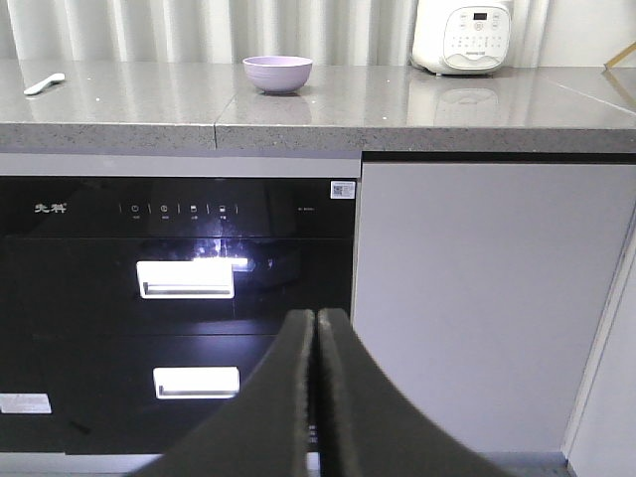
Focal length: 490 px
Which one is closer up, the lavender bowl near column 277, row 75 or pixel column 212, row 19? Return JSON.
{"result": "lavender bowl near column 277, row 75"}
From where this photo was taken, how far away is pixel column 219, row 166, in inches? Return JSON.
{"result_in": 30.7}
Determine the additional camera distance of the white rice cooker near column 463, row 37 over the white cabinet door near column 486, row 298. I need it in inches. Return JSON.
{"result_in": 7.9}
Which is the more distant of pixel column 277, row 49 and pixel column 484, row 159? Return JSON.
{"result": "pixel column 277, row 49"}
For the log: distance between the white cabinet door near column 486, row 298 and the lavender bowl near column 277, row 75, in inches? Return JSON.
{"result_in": 21.9}
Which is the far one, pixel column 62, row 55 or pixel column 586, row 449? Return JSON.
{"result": "pixel column 62, row 55"}
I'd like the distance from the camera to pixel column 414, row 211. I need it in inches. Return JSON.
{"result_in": 32.1}
